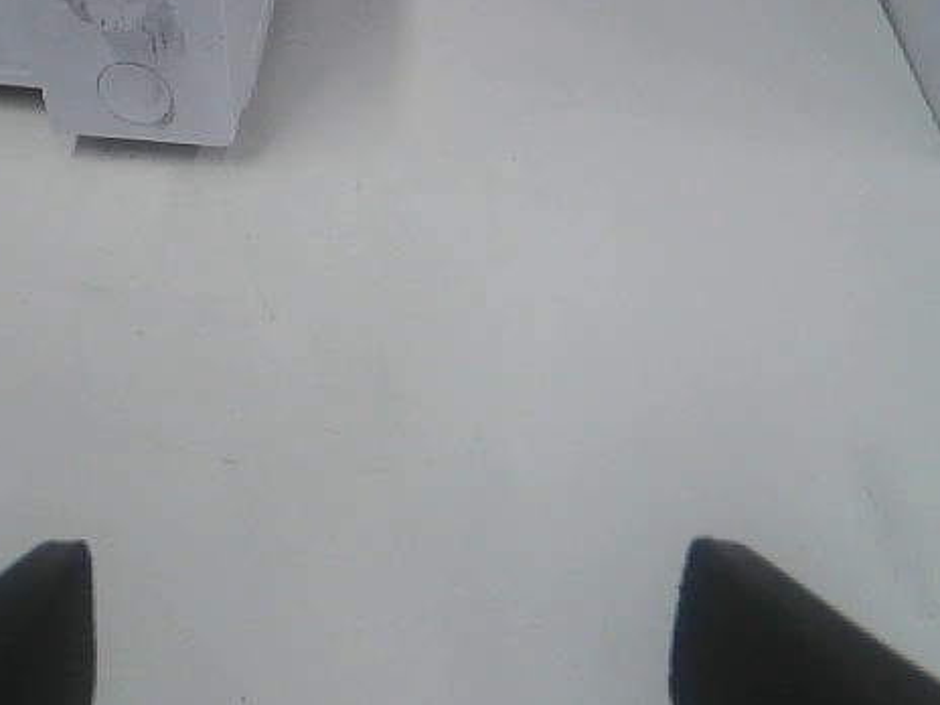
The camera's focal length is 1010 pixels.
- how far sideways is the round button at pixel (134, 94) from the tool tip
- 115 mm to the left
- What's the approach-axis offset to the round button at pixel (134, 94) from the fingertips?
- 407 mm
- In the wrist camera, up or down from the end effector centerline, how far is the round button at pixel (134, 94)?
- 13 mm up
